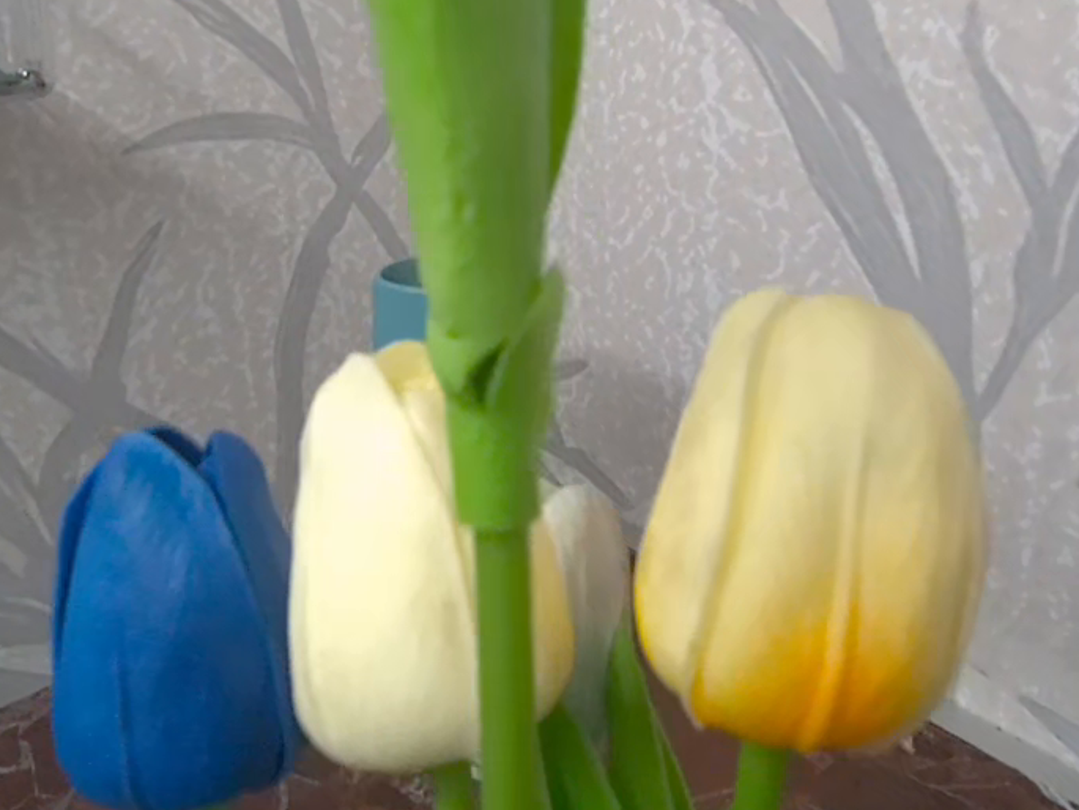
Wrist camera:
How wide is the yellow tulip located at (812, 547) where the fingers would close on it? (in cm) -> about 3.2 centimeters
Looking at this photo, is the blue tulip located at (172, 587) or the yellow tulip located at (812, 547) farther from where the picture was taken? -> the blue tulip
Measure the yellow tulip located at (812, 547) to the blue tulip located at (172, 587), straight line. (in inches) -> about 2.9 inches
